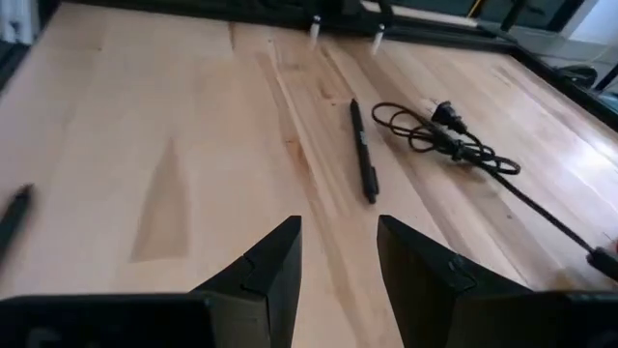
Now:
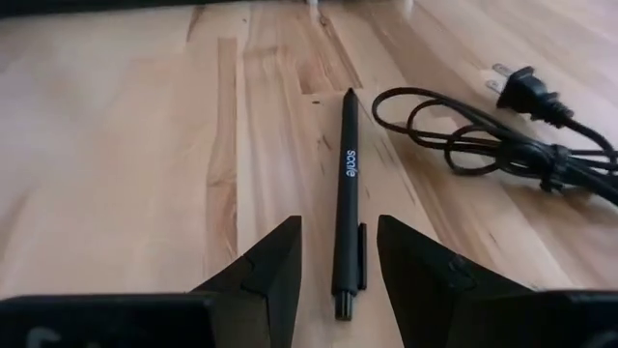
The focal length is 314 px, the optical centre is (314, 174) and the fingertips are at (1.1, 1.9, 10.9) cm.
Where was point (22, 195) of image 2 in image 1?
[170, 139]
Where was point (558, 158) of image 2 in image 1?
[459, 145]
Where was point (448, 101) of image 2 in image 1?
[410, 112]
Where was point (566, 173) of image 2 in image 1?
[462, 153]
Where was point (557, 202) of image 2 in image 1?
[458, 169]
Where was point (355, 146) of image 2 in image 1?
[363, 130]
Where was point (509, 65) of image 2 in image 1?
[438, 99]
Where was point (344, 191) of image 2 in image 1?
[361, 151]
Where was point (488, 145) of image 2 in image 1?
[428, 136]
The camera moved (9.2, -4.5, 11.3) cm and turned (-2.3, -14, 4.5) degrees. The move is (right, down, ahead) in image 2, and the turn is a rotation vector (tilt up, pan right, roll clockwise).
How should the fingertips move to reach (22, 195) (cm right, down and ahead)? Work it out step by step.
Same point in image 1: (170, 139)
Lens distortion: small
Corrected for the turn = (170, 139) rotated by (2.3, 14, -4.5) degrees = (252, 137)
Disparity in x = 252 - 22 = 230 px
Pixels from centre = 252 - 314 = -62 px
Depth = (focal length * move right - pixels from centre * move ahead) / disparity = (314 * 9.2 - (-62) * 11.3) / 230 = (2888.8 - (-700.6)) / 230 = 3589.4 / 230 = 15.6 cm
Right of the camera ≈ -14.7 cm
Down from the camera ≈ 1.1 cm
From the fingertips = (right, down, depth) - fingertips = (-14.7, 1.1, 15.6) - (1.1, 1.9, 10.9) = (-15.8, -0.8, 4.7) cm
If I closed now, would that point be between the fingertips? no
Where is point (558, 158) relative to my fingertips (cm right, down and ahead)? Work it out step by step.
Same point in image 1: (459, 145)
Lens distortion: small
Corrected for the turn = (459, 145) rotated by (2.3, 14, -4.5) degrees = (564, 110)
Disparity in y = 110 - 158 = -48 px
Pixels from centre = 110 - 174 = -64 px
Depth = (focal length * move down - pixels from centre * move ahead) / disparity = (314 * (-4.5) - (-64) * 11.3) / (-48) = (-1413 - (-723.2)) / (-48) = -689.8 / (-48) = 14.4 cm
Right of the camera = (x - centre x) * depth / focal length = (558 - 314) * 14.4 / 314 = 11.2 cm
Down from the camera = (y - centre y) * depth / focal length = (158 - 174) * 14.4 / 314 = -0.7 cm
From the fingertips = (right, down, depth) - fingertips = (11.2, -0.7, 14.4) - (1.1, 1.9, 10.9) = (10.1, -2.6, 3.5) cm
If I closed now, would that point be between the fingertips? no
